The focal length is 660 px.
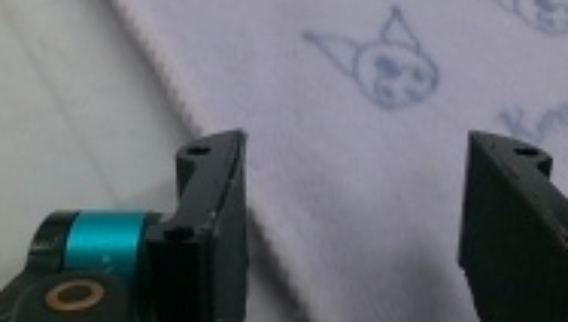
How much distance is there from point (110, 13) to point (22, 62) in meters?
0.021

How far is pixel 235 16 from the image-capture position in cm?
13.0

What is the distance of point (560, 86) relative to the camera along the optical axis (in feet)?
0.512

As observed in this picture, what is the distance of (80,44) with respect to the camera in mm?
126

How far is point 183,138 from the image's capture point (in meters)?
0.117

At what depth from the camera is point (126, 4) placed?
13.1 cm

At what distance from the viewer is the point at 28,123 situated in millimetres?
114

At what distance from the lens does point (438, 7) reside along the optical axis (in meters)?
0.158

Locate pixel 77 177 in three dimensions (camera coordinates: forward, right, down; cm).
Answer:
(11.1, -3.5, 0.3)

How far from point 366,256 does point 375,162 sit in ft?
0.063

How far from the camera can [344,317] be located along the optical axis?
9.5cm

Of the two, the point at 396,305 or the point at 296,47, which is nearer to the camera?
the point at 396,305

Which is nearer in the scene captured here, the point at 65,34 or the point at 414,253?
the point at 414,253

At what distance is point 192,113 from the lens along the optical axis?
11.4cm

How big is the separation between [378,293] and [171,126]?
0.159 ft

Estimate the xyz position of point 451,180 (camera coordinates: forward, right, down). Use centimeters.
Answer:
(12.0, 3.0, 0.4)

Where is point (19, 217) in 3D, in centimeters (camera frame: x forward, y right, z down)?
(10.5, -4.2, 0.9)

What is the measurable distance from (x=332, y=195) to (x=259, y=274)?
1.9 centimetres

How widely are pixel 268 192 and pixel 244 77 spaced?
0.085 ft

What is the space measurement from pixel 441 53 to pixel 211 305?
97mm
